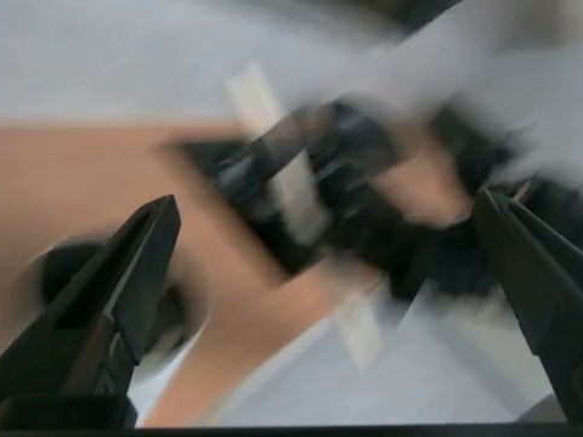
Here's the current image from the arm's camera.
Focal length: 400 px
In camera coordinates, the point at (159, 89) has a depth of 91.6 centimeters.
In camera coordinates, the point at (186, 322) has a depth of 34.1 centimeters.
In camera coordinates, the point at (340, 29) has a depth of 107.1 centimeters.
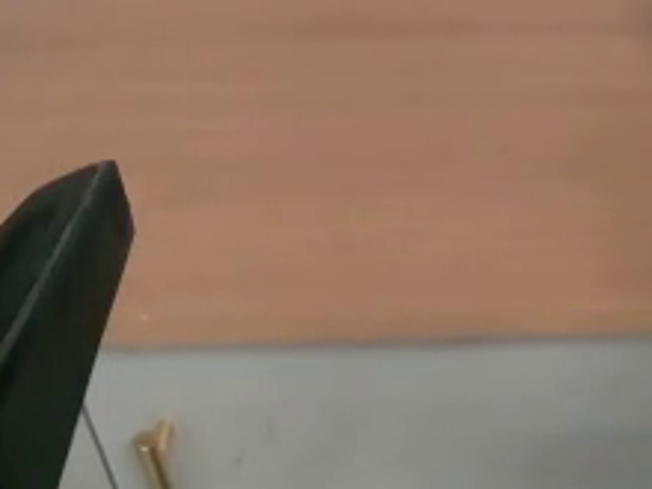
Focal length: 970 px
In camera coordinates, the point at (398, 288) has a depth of 44.0 centimeters.
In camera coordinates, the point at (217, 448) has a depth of 51.2 centimeters.
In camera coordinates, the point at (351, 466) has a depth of 52.2 centimeters.
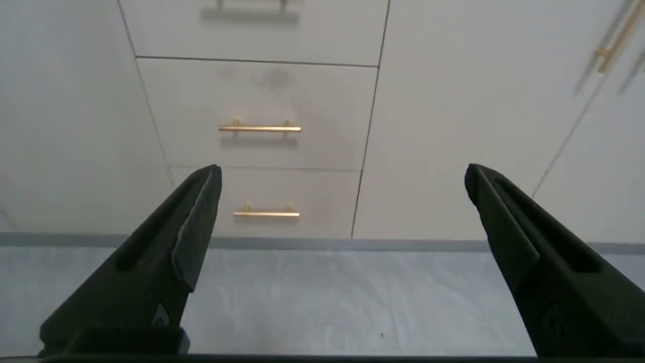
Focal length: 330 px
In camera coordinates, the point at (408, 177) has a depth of 79.3 centimeters.
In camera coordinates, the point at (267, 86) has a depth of 61.6 centimeters.
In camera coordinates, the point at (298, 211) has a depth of 84.8 centimeters.
